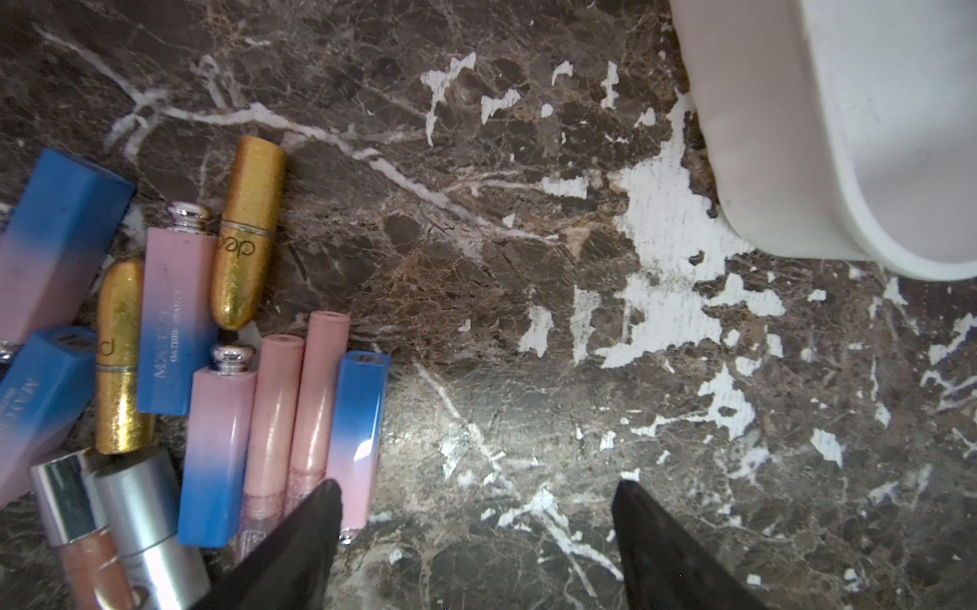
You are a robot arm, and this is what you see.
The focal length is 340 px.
If the column index for the gold lipstick near (249, 221) were accidentally copied from the marble near (504, 214), would it be too small or too large, with columns numbered left to right? Answer: Too large.
Drawing a vertical divider line midway between the marble near (504, 214) and the gold lipstick near (249, 221), which side of it is the marble near (504, 214) on, right or left? Answer: Right.
